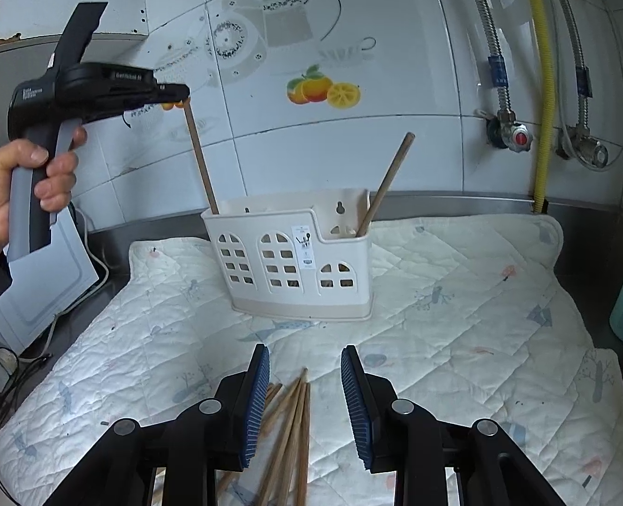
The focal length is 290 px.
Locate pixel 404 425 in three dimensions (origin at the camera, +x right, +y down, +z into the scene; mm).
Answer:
(26, 46, 66)

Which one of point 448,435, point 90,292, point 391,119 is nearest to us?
point 448,435

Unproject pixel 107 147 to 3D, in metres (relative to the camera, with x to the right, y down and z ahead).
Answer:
(-0.422, -0.235, 0.468)

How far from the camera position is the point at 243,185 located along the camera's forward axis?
448mm

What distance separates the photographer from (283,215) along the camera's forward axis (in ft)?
0.950

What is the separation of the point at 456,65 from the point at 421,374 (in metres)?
0.375

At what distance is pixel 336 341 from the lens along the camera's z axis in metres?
0.307

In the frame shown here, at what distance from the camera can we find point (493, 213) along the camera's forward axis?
0.339 metres

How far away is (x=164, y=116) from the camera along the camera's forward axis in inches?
16.29

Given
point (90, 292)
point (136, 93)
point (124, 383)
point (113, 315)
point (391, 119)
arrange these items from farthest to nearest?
1. point (90, 292)
2. point (113, 315)
3. point (391, 119)
4. point (124, 383)
5. point (136, 93)

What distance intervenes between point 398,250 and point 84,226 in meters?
0.684

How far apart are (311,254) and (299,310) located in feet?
0.263

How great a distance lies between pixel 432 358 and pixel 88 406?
1.345 feet

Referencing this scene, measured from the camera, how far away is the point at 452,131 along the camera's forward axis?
13.02 inches

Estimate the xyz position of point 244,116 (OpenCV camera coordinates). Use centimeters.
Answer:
(-9.7, -20.7, 39.1)

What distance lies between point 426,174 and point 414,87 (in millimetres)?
123

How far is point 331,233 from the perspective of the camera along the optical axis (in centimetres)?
35.1

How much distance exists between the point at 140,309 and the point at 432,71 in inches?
22.59

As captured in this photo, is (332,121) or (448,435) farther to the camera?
(332,121)

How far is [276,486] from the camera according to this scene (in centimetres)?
16.6

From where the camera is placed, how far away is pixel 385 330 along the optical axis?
309 millimetres

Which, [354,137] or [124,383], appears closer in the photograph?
[124,383]

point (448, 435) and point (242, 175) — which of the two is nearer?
point (448, 435)
